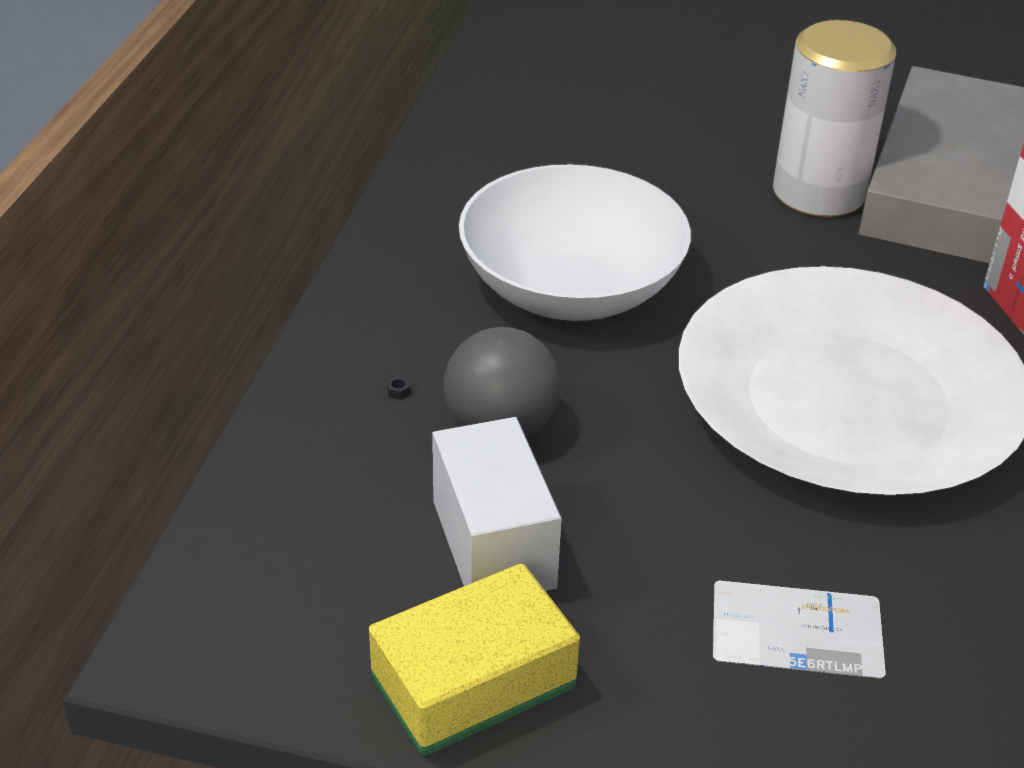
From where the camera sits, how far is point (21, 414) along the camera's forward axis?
84.3 cm

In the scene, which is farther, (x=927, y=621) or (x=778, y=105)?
(x=778, y=105)

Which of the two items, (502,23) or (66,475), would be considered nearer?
(66,475)

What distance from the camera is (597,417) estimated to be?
0.901m

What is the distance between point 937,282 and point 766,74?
28.7 centimetres

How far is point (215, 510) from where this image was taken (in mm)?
836

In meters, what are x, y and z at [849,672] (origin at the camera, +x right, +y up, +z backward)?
(0.169, -0.144, -0.759)

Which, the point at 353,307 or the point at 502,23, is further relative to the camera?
the point at 502,23

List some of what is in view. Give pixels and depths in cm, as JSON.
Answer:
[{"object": "can", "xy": [833, 117], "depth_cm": 101.0}, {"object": "box", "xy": [495, 502], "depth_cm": 76.9}]

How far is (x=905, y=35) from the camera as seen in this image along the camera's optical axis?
127.5 cm

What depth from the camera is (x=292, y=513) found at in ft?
2.740

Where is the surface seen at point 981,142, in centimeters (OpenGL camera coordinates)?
(33.3, 17.1, -107.7)

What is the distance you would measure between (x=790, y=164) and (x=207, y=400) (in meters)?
0.452

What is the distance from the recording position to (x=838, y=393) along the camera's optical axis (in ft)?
3.007

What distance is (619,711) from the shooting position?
739 millimetres

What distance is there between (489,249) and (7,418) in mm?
328

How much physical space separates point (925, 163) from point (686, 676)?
1.534ft

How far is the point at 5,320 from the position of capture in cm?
80.8
